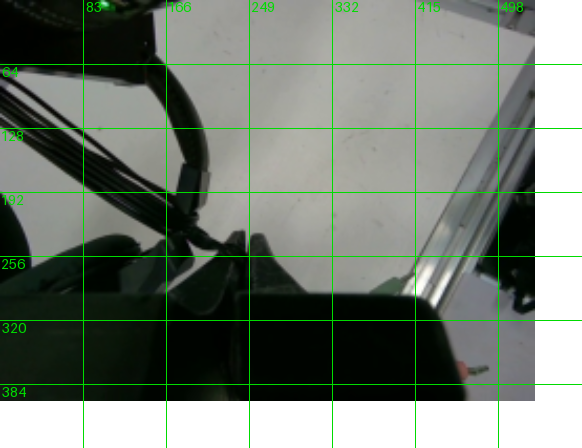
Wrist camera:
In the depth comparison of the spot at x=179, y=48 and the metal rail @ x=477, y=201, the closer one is the metal rail @ x=477, y=201.
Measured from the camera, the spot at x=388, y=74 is 44.1 cm away.
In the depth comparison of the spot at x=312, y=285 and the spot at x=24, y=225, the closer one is the spot at x=312, y=285.
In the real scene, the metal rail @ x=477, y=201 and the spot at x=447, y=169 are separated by 5.1 cm, point to point.
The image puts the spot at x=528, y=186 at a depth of 36.5 cm.
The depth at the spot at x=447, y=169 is 39.6 cm.
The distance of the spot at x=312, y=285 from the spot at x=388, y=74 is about 29.9 cm.
